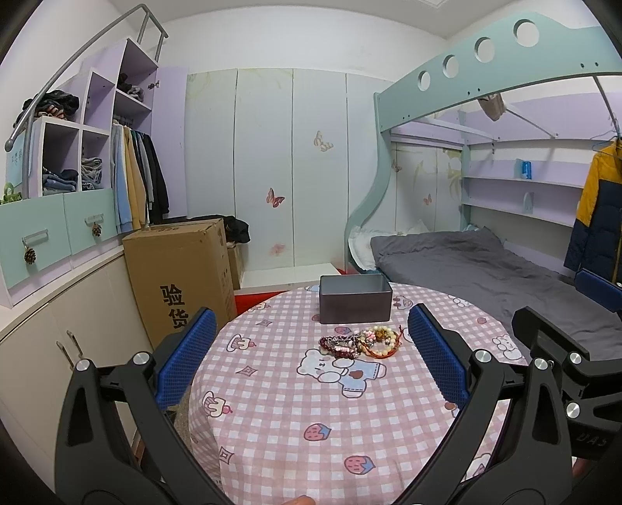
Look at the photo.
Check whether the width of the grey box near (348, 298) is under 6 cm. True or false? False.
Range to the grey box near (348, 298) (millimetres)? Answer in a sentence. The depth of the grey box near (348, 298) is 440 mm.
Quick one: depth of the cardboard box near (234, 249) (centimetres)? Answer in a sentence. The cardboard box near (234, 249) lies at roughly 131.2 cm from the camera.
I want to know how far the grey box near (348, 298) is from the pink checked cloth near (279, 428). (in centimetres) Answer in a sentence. Between the grey box near (348, 298) and the pink checked cloth near (279, 428), the distance is 27.1 cm.
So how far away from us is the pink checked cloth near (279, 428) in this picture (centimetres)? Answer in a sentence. The distance from the camera to the pink checked cloth near (279, 428) is 21.8 cm.
